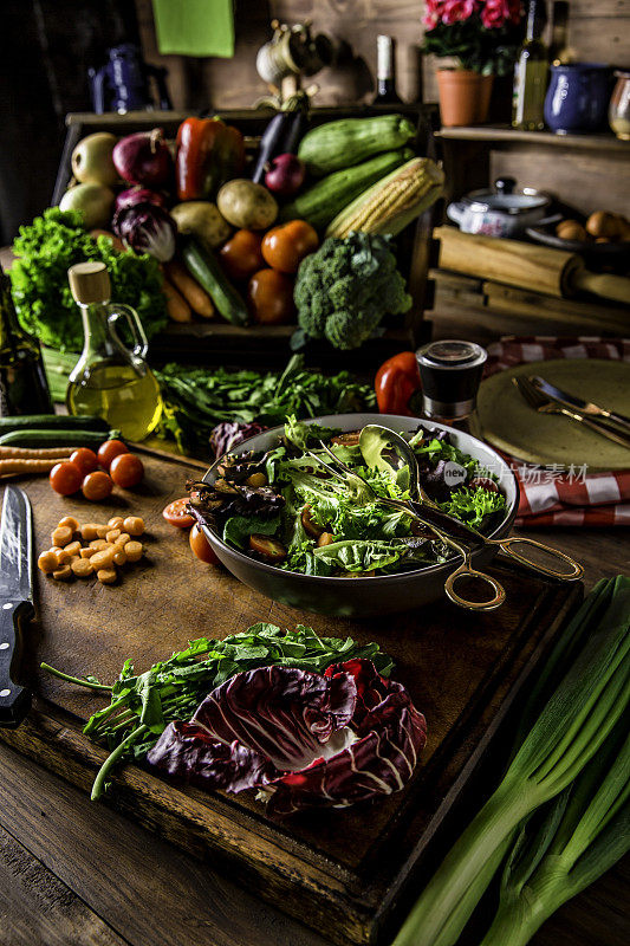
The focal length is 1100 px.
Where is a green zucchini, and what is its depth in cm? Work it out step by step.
Location: (342, 189)
Opposite edges: (281, 219), (410, 150)
Span in pixels = √((410 − 281)² + (219 − 150)²) = 146 px
Physical span ≈ 19.3 cm
Depth = focal length × physical span ÷ span in pixels = 1100 × 19.3 ÷ 146 = 145.4 cm
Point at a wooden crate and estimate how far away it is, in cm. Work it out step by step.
Location: (279, 336)
Opposite edges: (66, 144), (428, 329)
Span in pixels = √((428 − 66)² + (329 − 144)²) = 407 px
Physical span ≈ 51.1 cm
Depth = focal length × physical span ÷ span in pixels = 1100 × 51.1 ÷ 407 = 138.1 cm
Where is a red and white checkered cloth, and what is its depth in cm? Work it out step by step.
Location: (575, 481)
Opposite edges: (546, 337), (579, 524)
Span in pixels = √((579 − 546)² + (524 − 337)²) = 190 px
Physical span ≈ 18.3 cm
Depth = focal length × physical span ÷ span in pixels = 1100 × 18.3 ÷ 190 = 105.9 cm
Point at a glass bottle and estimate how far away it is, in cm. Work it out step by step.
Location: (111, 361)
Opposite edges: (85, 264), (132, 439)
Span in pixels = √((132 − 85)² + (439 − 264)²) = 181 px
Physical span ≈ 19.4 cm
Depth = focal length × physical span ÷ span in pixels = 1100 × 19.4 ÷ 181 = 117.9 cm
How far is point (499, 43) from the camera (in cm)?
168.4
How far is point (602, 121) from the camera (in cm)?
158.1
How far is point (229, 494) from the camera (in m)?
0.938
